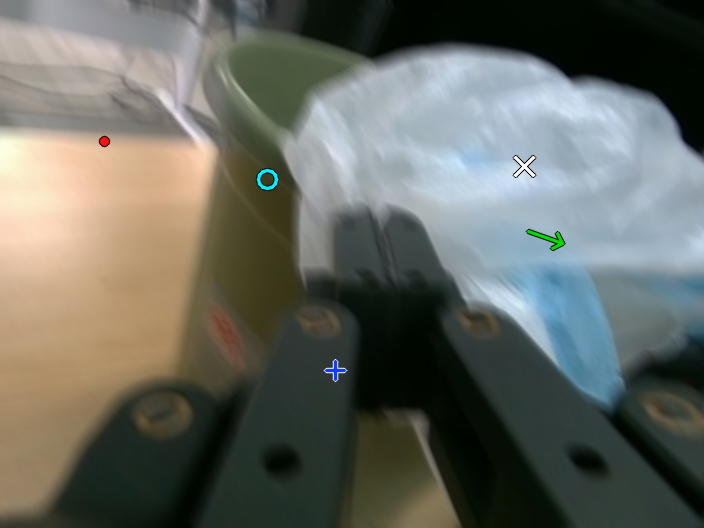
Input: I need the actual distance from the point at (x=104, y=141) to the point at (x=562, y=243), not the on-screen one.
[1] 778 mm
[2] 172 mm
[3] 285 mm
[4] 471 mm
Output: 4
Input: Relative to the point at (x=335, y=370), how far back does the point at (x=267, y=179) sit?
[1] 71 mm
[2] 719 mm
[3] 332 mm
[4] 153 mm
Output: 1
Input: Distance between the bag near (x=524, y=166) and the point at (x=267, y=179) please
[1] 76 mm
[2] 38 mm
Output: 1
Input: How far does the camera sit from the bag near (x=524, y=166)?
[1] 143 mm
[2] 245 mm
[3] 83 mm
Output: 1
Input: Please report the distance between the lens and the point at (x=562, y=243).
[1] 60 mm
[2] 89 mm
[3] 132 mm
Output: 3
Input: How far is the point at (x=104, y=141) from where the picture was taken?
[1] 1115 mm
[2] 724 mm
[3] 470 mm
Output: 3
